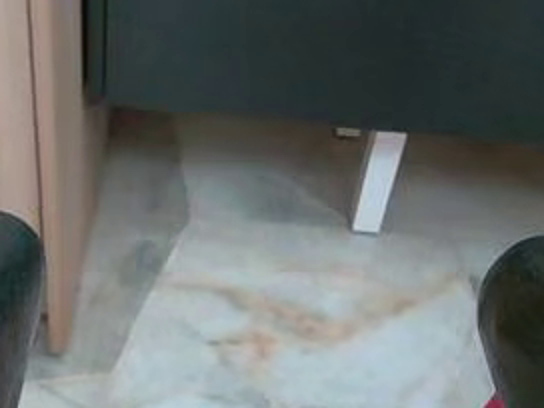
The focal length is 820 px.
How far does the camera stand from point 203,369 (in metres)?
0.88

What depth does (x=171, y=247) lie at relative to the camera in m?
1.04

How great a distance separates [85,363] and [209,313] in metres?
0.16

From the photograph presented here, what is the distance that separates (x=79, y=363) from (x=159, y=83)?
12.38 inches

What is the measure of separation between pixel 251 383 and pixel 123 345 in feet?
0.49

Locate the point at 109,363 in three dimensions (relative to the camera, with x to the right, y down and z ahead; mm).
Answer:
(-180, 174, 867)

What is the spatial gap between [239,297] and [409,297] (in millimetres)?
216

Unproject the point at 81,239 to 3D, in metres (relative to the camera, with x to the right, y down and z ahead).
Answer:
(-0.224, 0.041, 0.927)

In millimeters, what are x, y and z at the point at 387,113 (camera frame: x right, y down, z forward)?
(121, -97, 888)

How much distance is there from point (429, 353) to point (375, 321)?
0.07 metres

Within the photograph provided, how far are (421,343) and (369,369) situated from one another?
0.273ft

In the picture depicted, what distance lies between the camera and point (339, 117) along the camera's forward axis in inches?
34.98

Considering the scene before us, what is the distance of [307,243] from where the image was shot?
108.5 cm

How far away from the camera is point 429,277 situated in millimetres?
1063

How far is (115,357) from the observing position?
2.865 ft

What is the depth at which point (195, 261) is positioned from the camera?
3.354ft

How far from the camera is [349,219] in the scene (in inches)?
44.70

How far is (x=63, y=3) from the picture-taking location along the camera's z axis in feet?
2.26
